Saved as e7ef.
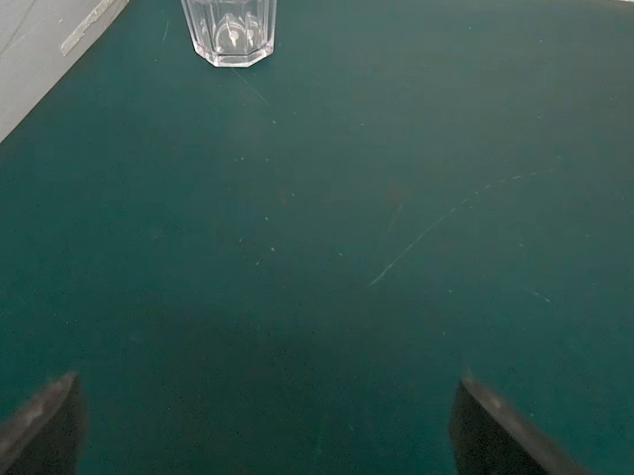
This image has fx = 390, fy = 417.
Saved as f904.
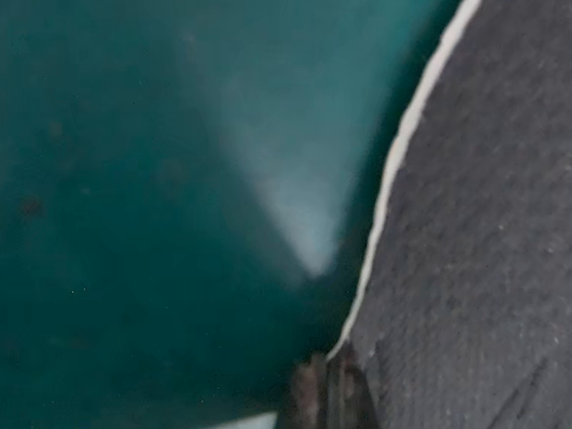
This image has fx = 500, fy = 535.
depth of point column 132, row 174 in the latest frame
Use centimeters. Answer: about 6.9 cm
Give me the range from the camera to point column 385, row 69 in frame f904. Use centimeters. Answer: about 7.7 cm
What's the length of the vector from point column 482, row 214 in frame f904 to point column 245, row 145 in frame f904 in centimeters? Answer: about 4.9 cm
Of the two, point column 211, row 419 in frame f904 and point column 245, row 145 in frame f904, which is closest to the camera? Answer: point column 245, row 145 in frame f904
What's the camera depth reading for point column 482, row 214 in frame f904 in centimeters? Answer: about 9.3 cm
